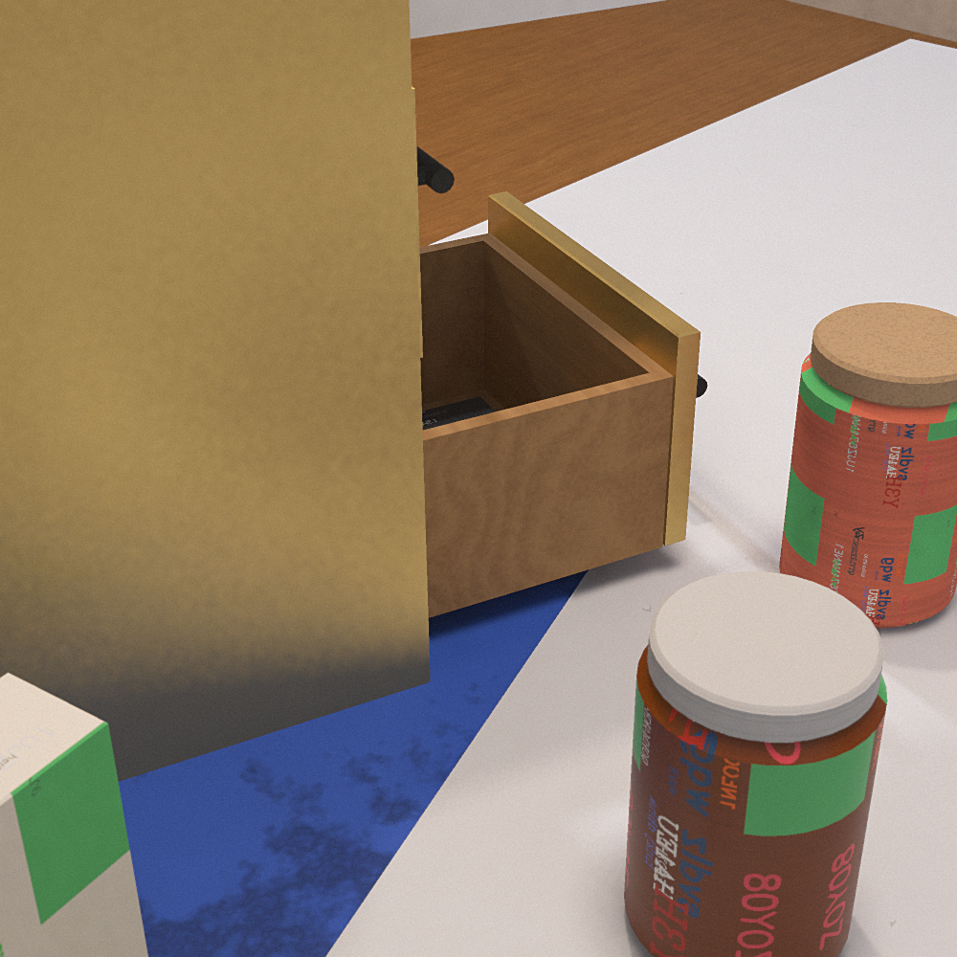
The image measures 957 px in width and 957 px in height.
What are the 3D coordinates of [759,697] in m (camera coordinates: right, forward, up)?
(0.089, 0.504, -0.070)

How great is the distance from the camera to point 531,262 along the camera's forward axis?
2.747 feet

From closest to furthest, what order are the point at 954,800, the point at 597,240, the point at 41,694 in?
the point at 41,694, the point at 954,800, the point at 597,240

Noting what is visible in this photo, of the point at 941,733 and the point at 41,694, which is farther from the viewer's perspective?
the point at 941,733

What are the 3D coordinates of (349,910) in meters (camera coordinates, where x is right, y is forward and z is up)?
(-0.049, 0.604, -0.165)

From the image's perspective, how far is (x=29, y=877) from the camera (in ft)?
1.40

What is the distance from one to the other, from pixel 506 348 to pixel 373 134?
307 mm

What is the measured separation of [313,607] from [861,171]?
0.76 meters

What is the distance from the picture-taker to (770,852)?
0.53 meters

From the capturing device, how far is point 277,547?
64.5cm

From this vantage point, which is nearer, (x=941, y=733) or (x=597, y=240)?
(x=941, y=733)

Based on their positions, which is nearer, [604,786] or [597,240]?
[604,786]

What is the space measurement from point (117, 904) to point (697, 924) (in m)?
0.20

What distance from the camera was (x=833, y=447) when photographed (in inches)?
27.89

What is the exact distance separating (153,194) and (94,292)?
40mm

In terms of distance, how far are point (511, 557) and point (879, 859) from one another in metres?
0.22

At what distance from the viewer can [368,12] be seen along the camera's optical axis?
553mm

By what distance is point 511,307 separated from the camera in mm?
855

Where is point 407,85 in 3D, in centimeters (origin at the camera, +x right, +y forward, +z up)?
(-2.6, 57.3, 14.2)

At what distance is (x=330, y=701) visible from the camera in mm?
698

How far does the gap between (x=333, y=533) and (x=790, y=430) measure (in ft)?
1.16

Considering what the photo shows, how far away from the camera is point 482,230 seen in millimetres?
1161

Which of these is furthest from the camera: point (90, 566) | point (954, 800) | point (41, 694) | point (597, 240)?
point (597, 240)
